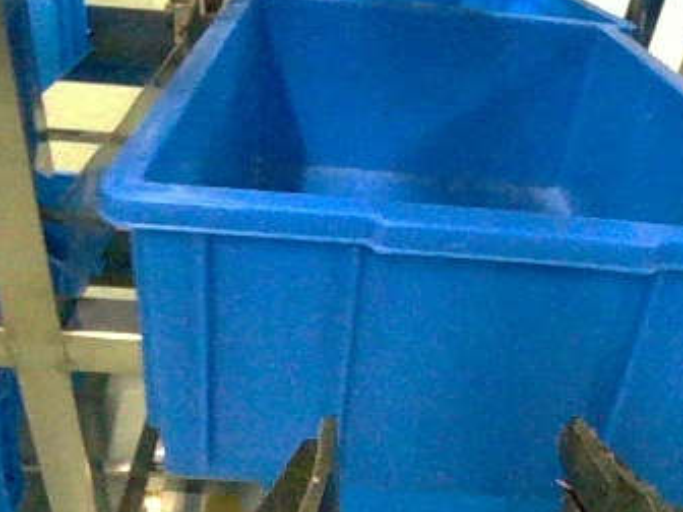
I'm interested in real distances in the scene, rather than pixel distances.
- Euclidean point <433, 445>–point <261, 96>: 0.46 m
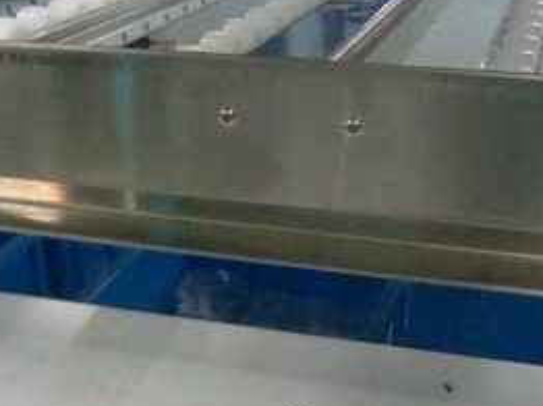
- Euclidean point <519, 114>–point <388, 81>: 0.05 m
